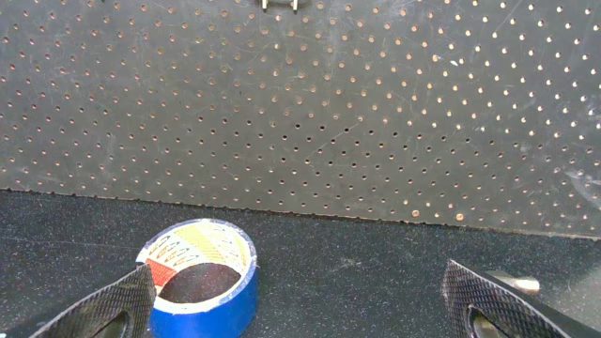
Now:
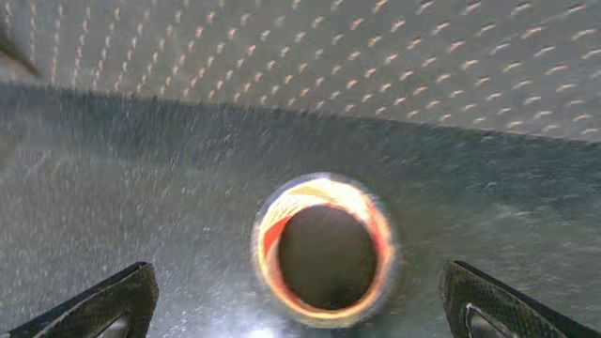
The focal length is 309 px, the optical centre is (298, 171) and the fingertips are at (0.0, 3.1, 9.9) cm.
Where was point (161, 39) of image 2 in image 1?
[99, 144]
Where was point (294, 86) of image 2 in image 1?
[195, 182]
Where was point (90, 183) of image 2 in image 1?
out of view
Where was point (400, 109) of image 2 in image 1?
[272, 200]
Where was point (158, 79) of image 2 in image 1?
[83, 176]
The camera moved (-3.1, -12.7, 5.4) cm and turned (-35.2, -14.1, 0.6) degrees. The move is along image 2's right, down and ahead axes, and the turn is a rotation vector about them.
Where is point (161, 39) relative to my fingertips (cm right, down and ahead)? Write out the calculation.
Same point in image 1: (99, 144)
Lens distortion: small
Corrected for the turn = (99, 144) rotated by (35.2, 14.1, -0.6) degrees = (156, -67)
Shift in y = -67 - 39 = -106 px
Pixels from centre = -67 - 171 = -238 px
Depth = (focal length · move down - pixels from centre · move ahead) / shift = (309 · (-12.7) - (-238) · 5.4) / (-106) = (-3924.3 - (-1285.2)) / (-106) = -2639.1 / (-106) = 24.9 cm
Right of the camera = (x - centre x) · depth / focal length = (161 - 298) · 24.9 / 309 = -11.0 cm
Down from the camera = (y - centre y) · depth / focal length = (39 - 171) · 24.9 / 309 = -10.6 cm
From the fingertips = (right, down, depth) - fingertips = (-11.0, -10.6, 24.9) - (0.0, 3.1, 9.9) = (-11.0, -13.7, 15.0) cm
Between the fingers? no
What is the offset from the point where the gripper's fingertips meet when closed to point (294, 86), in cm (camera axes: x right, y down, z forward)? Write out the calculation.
Same point in image 1: (195, 182)
Lens distortion: small
Corrected for the turn = (195, 182) rotated by (35.2, 14.1, -0.6) degrees = (265, -25)
Shift in y = -25 - 86 = -111 px
Pixels from centre = -25 - 171 = -196 px
Depth = (focal length · move down - pixels from centre · move ahead) / shift = (309 · (-12.7) - (-196) · 5.4) / (-111) = (-3924.3 - (-1058.4)) / (-111) = -2865.9 / (-111) = 25.8 cm
Right of the camera = (x - centre x) · depth / focal length = (294 - 298) · 25.8 / 309 = -0.3 cm
Down from the camera = (y - centre y) · depth / focal length = (86 - 171) · 25.8 / 309 = -7.1 cm
From the fingertips = (right, down, depth) - fingertips = (-0.3, -7.1, 25.8) - (0.0, 3.1, 9.9) = (-0.3, -10.2, 15.9) cm
Between the fingers? no
